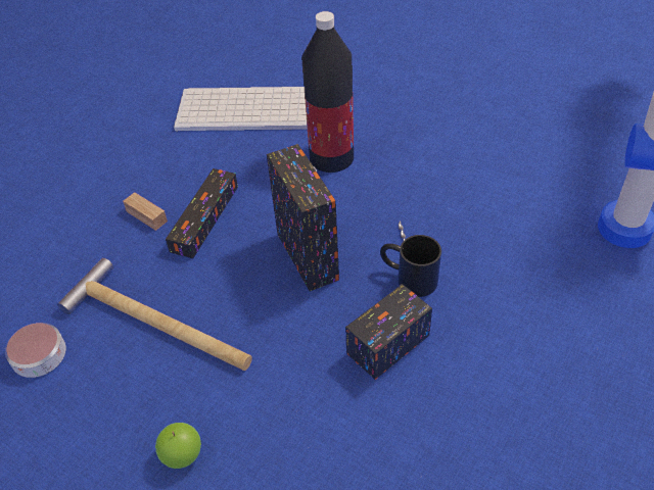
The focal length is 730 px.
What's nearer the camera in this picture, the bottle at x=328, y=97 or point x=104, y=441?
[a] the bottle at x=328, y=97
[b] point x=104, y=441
b
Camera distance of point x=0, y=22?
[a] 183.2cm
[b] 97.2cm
a
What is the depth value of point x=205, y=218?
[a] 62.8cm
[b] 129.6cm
b
